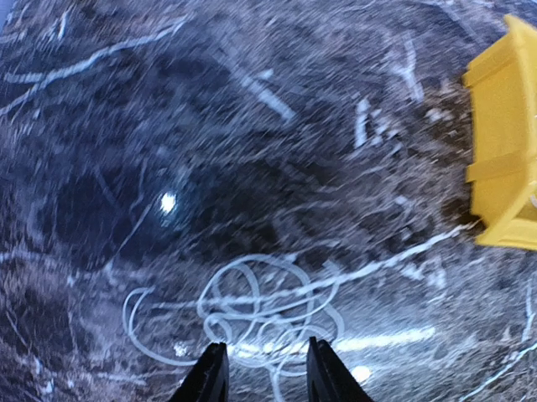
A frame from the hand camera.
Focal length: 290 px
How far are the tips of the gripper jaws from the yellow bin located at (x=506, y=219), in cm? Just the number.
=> 17.8
